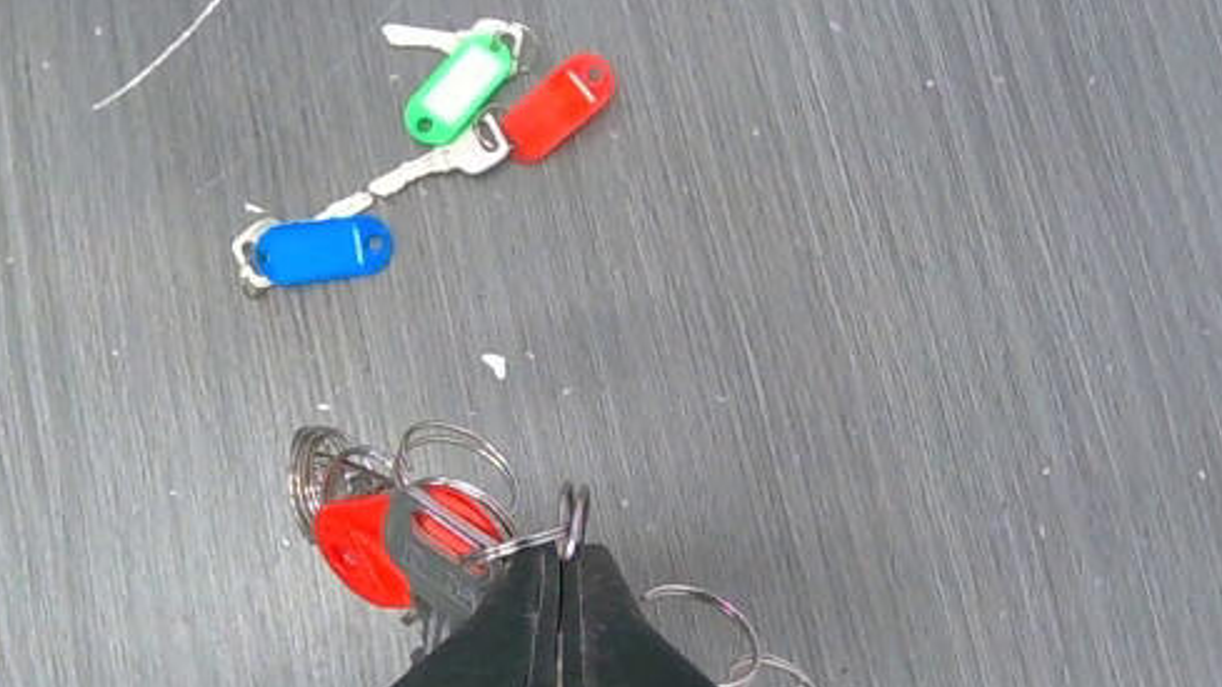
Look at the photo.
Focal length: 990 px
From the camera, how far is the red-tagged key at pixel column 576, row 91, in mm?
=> The depth is 358 mm.
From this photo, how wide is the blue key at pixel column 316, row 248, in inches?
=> About 0.9 in, judging by the image.
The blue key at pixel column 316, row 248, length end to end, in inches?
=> Somewhere around 2.1 in.
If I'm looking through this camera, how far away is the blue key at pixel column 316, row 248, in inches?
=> It's 13.8 in away.
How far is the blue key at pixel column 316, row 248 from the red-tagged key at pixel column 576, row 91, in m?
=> ~0.110 m
